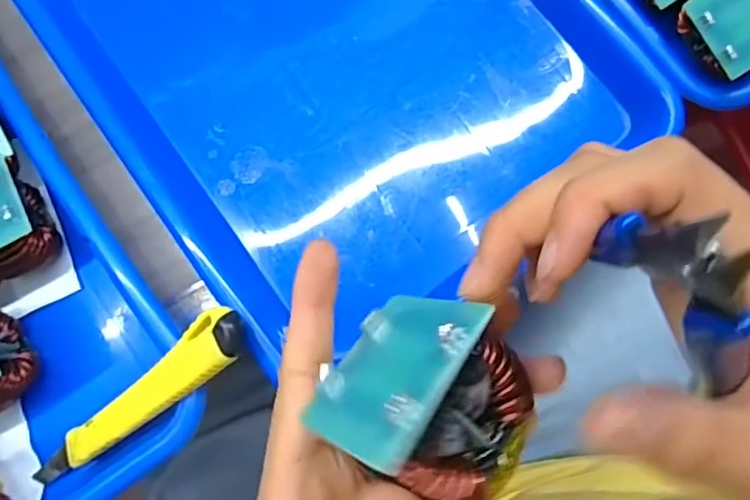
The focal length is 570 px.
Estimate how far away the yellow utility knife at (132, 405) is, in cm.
26.6
